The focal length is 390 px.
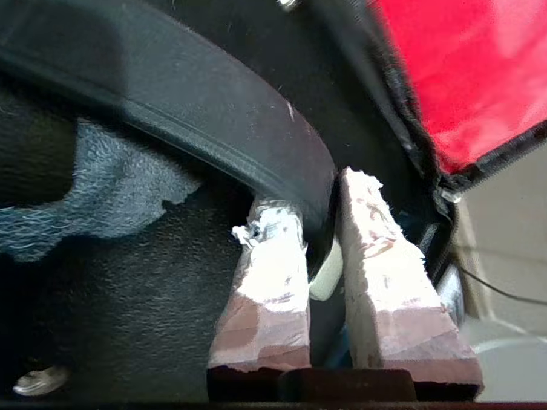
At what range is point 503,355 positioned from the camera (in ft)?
2.06

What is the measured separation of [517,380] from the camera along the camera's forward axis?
23.68 inches

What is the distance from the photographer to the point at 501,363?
2.044 feet

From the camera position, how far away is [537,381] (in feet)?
1.94
